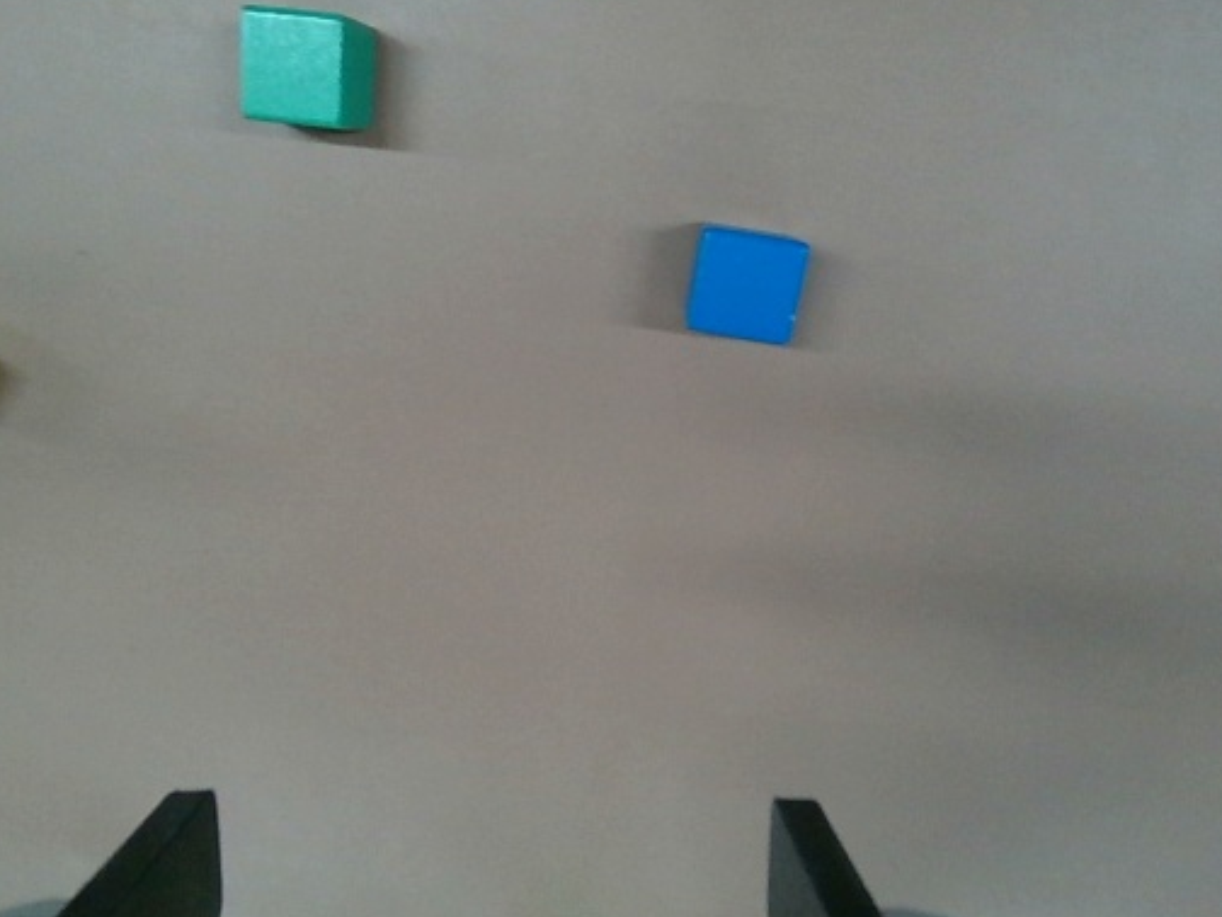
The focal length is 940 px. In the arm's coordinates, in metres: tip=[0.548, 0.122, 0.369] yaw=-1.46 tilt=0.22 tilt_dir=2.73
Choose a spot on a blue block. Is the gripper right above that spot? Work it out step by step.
Blue block: at (745, 289)
Going straight down, the gripper lands at: (613, 382)
Offset right in the image ≈ 0.067 m
Offset up in the image ≈ 0.056 m
Image right, in the arm's axes = (cos(yaw), sin(yaw)) = (cos(-1.46), sin(-1.46)) = (0.111, -0.994)
Image up, in the arm's axes = (-sin(yaw), cos(yaw)) = (0.994, 0.111)
Move = offset right × image right + offset up × image up = 0.067 × (0.111, -0.994) + 0.056 × (0.994, 0.111) = (0.063, -0.060) m
Goal = tip + move = (0.548, 0.122) + (0.063, -0.060) = (0.611, 0.062) m
Distance to move = √(0.063² + (-0.060)²) = 0.087 m
Lined up (within 0.02 m)? 0.087 ≥ 0.02, so no
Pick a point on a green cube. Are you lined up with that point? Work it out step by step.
Green cube: at (309, 61)
Going straight down, the gripper lands at: (613, 382)
Offset right in the image ≈ -0.138 m
Offset up in the image ≈ 0.162 m
Image right, in the arm's axes = (cos(yaw), sin(yaw)) = (cos(-1.46), sin(-1.46)) = (0.111, -0.994)
Image up, in the arm's axes = (-sin(yaw), cos(yaw)) = (0.994, 0.111)
Move = offset right × image right + offset up × image up = -0.138 × (0.111, -0.994) + 0.162 × (0.994, 0.111) = (0.146, 0.155) m
Goal = tip + move = (0.548, 0.122) + (0.146, 0.155) = (0.694, 0.277) m
Distance to move = √(0.146² + 0.155²) = 0.213 m
Lined up (within 0.02 m)? 0.213 ≥ 0.02, so no
